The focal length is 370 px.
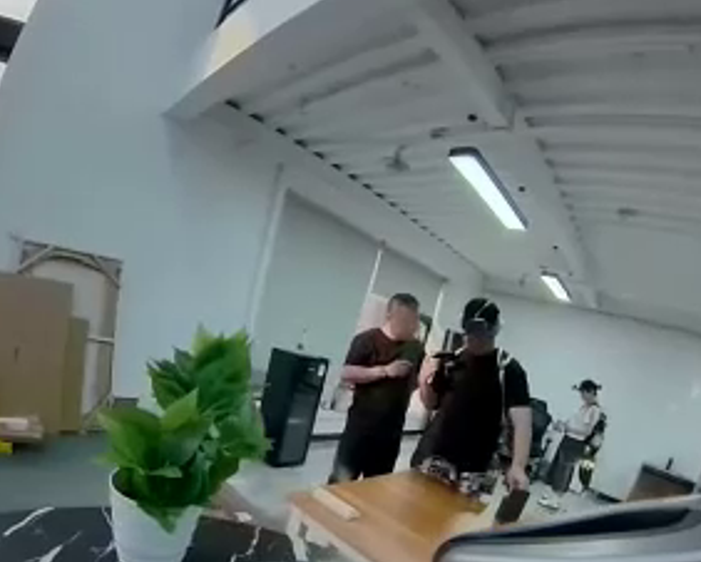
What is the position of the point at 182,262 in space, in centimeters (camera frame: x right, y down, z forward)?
(-133.7, -19.5, 289.7)

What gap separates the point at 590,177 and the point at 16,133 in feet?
13.467

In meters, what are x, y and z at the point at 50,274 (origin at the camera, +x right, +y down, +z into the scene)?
(-1.985, -0.152, 2.105)

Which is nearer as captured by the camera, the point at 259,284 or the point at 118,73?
the point at 118,73

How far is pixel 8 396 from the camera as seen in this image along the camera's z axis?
65.69 inches

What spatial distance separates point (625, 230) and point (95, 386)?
4781mm

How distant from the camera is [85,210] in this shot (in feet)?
7.629

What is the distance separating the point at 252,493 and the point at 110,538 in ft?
7.606

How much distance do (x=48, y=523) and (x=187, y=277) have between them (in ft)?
9.257

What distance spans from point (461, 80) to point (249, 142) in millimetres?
1997

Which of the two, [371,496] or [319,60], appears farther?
[319,60]

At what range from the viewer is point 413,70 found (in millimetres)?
2328

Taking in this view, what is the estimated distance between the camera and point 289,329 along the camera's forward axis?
3753 millimetres

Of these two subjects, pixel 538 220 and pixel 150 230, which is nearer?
pixel 150 230

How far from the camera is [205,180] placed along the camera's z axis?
3039 millimetres

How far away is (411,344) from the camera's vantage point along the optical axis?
6.670 feet

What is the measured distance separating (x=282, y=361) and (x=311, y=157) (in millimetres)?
2023

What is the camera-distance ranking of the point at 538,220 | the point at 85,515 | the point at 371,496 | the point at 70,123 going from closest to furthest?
the point at 85,515 < the point at 371,496 < the point at 70,123 < the point at 538,220

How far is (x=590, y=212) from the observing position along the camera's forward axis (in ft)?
11.134

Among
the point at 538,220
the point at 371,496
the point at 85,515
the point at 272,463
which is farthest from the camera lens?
the point at 538,220

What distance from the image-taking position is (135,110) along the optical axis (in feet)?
8.452

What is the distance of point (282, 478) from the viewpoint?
2713mm

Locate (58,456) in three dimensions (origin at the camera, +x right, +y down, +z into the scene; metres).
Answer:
(-1.716, 0.946, 1.628)
